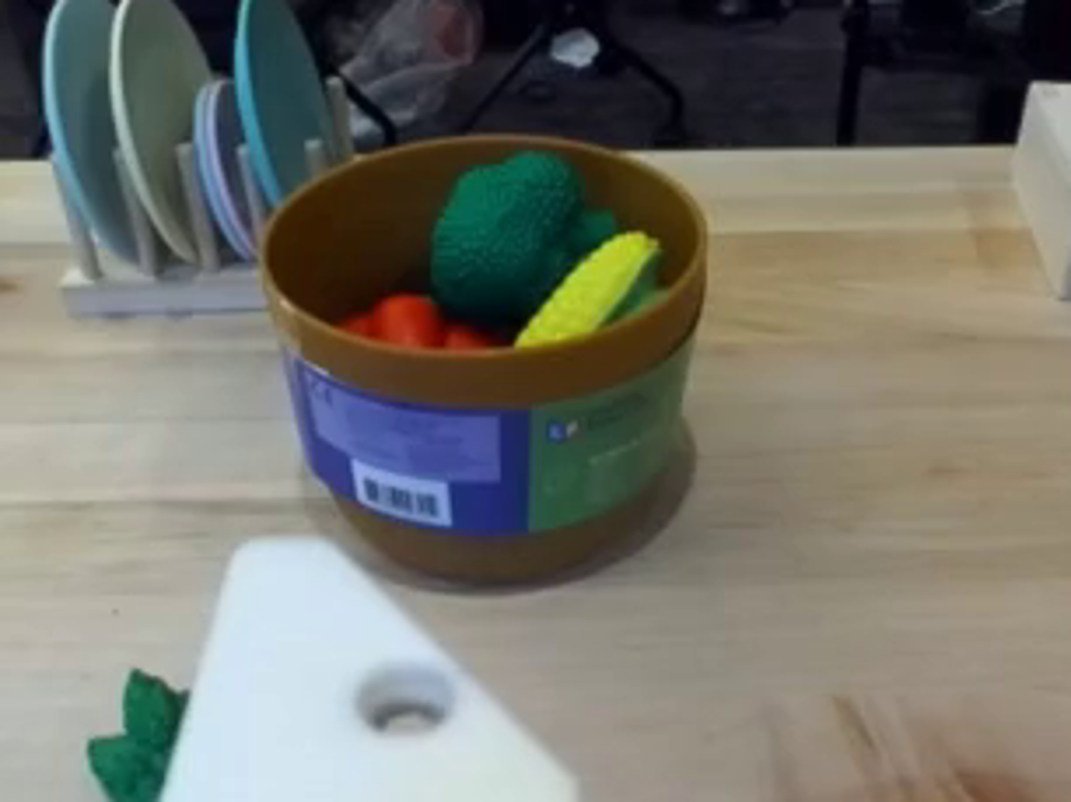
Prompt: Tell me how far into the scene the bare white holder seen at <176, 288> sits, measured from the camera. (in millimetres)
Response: About 537 millimetres.

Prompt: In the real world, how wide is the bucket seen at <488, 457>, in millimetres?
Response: Roughly 117 millimetres.

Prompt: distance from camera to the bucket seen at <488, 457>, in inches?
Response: About 14.5 inches.

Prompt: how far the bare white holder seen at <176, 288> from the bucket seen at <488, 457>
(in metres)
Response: I'd say 0.230 metres.

